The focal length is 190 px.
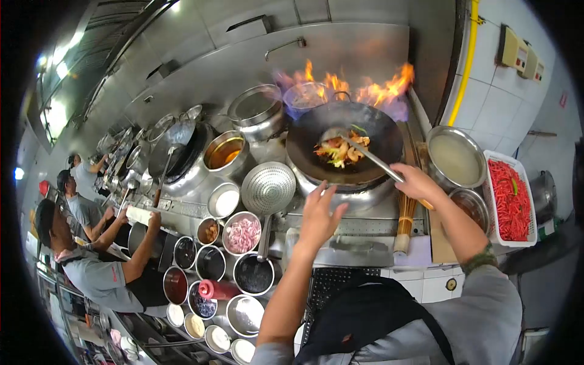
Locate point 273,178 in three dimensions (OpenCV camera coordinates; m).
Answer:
(-0.132, -0.026, 0.824)

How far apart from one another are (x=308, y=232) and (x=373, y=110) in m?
0.628

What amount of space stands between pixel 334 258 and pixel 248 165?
54.0 cm

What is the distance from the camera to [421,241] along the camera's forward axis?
54.0cm

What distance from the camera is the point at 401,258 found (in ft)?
1.760

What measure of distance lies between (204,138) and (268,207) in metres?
0.643

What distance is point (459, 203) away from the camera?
1.585ft

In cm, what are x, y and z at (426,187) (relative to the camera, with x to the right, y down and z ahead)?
(28.6, 0.6, 37.0)

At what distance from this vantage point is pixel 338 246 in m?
0.627

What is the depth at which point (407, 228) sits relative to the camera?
551 mm

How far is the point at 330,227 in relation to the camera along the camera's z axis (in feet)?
1.303

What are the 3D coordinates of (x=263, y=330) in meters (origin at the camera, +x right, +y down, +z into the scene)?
(-0.080, 0.291, 0.282)

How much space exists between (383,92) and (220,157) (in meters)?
0.829

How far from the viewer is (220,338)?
51.9 centimetres

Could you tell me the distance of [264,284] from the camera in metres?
0.643

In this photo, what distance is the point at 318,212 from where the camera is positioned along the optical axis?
0.397 metres
